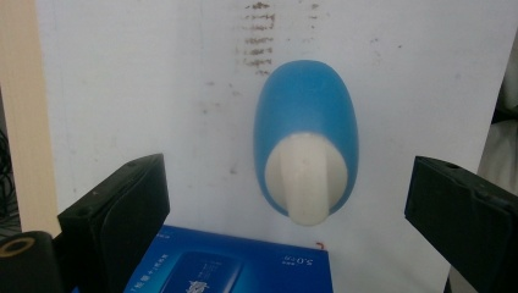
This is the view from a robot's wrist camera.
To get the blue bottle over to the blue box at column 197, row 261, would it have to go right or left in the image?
left
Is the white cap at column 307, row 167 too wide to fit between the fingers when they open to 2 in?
nope
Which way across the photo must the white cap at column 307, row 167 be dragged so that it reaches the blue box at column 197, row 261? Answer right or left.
left
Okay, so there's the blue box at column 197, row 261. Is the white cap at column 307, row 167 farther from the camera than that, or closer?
closer
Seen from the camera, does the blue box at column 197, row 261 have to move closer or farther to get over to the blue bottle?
closer
